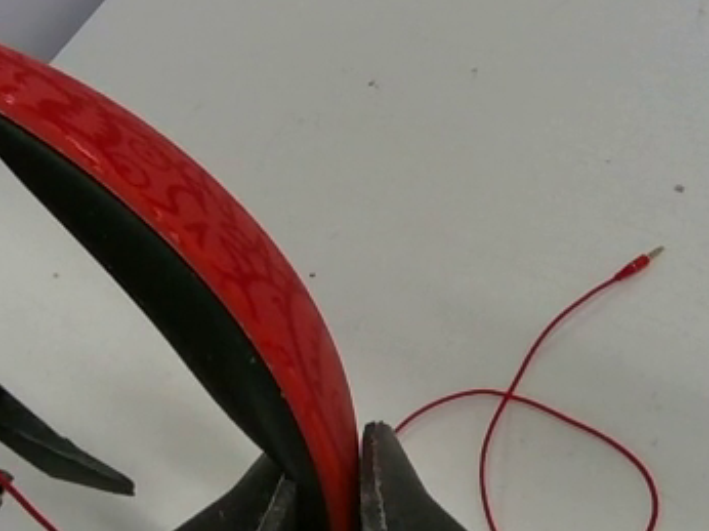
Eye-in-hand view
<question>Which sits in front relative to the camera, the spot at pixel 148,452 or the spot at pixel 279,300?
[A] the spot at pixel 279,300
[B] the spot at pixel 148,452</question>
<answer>[A]</answer>
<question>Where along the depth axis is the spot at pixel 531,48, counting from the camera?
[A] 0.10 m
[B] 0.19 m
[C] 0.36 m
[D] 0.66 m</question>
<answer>[D]</answer>
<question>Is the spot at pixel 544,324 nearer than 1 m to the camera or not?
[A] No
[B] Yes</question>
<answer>[B]</answer>
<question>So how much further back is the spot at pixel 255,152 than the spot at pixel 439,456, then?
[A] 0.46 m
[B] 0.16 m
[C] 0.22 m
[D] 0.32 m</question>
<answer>[C]</answer>
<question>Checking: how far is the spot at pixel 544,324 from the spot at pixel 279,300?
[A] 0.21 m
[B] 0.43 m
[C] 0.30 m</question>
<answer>[B]</answer>
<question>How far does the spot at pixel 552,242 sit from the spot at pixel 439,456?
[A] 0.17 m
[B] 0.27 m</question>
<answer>[A]</answer>
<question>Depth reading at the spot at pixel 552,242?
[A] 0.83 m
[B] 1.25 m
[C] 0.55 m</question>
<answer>[C]</answer>
